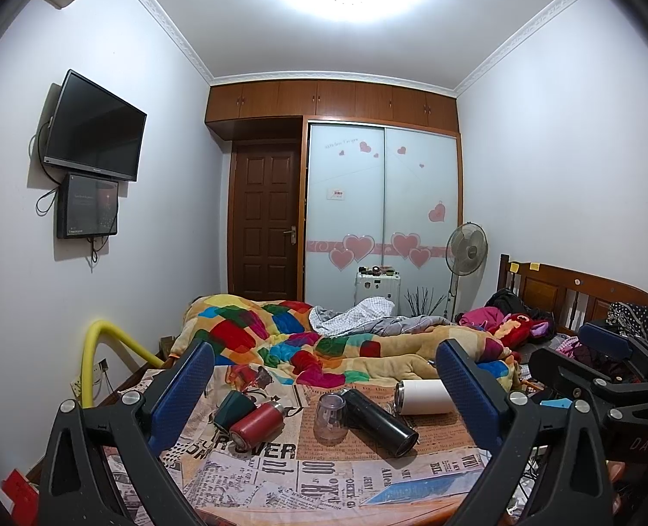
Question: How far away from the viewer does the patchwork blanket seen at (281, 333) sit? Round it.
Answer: Depth: 1.2 metres.

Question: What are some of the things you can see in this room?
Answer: I can see a wall-mounted screen, a door, a wardrobe, a standing fan, a colourful blanket, a newspaper-print cloth, and several cups and bottles.

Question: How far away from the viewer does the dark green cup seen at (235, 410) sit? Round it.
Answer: I'd estimate 0.5 metres.

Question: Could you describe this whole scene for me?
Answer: This is a bedroom with white walls, a wooden door and a sliding wardrobe, and a screen mounted on the left wall. A colourful patchwork blanket is bunched up on the bed, and several cups and bottles lie or stand on a newspaper-print cloth in front. Dark gripper jaws with blue pads reach in from both sides.

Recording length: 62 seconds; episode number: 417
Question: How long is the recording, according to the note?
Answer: 62 seconds

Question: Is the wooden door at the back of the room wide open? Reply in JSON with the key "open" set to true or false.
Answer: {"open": false}

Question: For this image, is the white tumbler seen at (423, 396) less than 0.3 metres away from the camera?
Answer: nope

